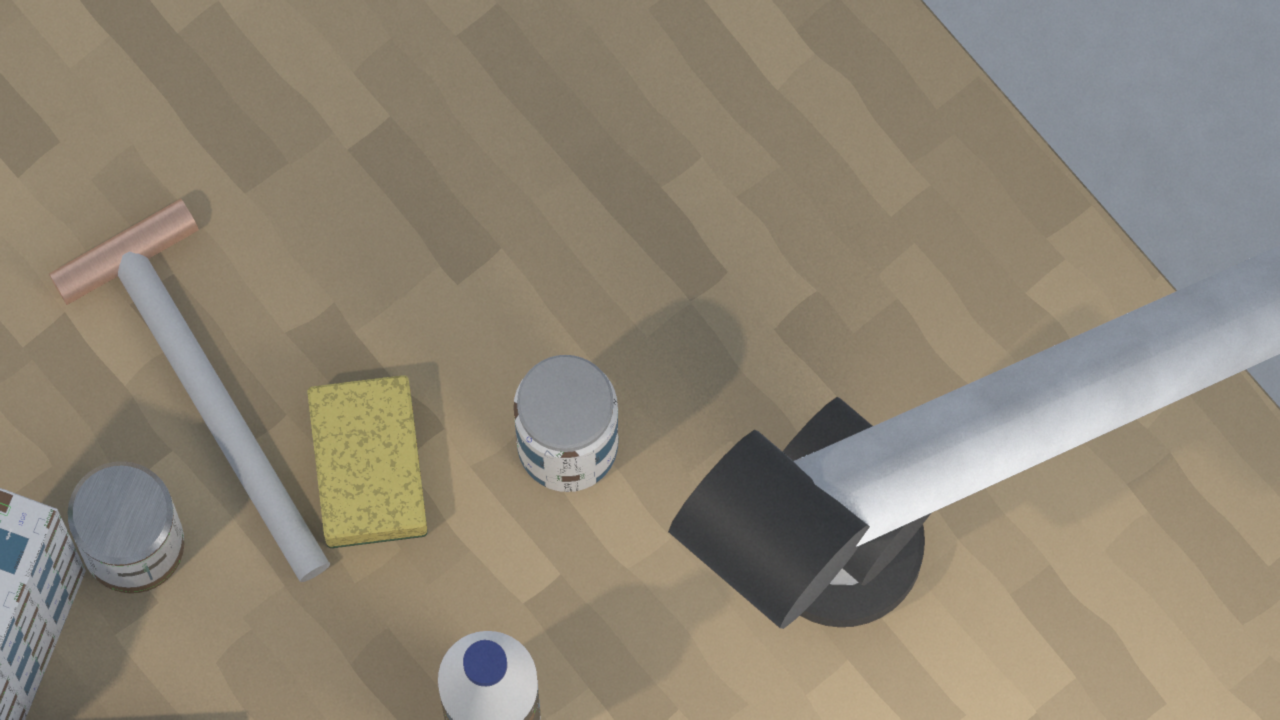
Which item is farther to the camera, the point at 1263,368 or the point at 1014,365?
the point at 1263,368

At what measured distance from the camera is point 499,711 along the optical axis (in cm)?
390.5

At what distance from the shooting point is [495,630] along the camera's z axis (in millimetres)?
4089

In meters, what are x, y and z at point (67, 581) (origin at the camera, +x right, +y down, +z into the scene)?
(-0.405, 0.157, 4.040)

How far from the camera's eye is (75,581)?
4.07 m

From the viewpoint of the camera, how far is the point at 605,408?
157.07 inches

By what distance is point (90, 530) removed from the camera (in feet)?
13.10

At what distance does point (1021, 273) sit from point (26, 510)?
0.76 metres

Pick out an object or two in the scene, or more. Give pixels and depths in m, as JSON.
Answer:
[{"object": "sponge", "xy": [367, 461], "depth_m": 4.081}, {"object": "can", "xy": [126, 527], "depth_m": 3.994}]

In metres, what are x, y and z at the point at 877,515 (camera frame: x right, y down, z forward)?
(0.155, 0.101, 3.715)

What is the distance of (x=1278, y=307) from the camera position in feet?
12.64

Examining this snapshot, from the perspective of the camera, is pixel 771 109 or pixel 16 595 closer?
pixel 16 595

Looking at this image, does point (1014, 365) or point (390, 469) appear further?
point (390, 469)

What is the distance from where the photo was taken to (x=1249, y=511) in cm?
410.9

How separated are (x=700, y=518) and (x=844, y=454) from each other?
0.11 m

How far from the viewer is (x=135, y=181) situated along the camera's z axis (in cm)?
416.9

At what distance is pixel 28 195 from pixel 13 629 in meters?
0.41

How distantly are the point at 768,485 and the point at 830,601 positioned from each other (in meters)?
0.40
